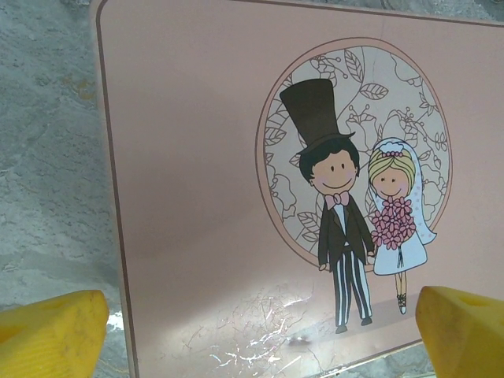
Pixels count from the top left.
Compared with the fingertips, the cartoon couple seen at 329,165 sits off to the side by 0.033 m to the right.
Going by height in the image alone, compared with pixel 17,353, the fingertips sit higher.
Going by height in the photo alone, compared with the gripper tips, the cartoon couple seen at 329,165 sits higher.
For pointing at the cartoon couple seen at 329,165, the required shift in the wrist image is up.
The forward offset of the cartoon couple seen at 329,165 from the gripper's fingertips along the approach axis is 0.069 m.
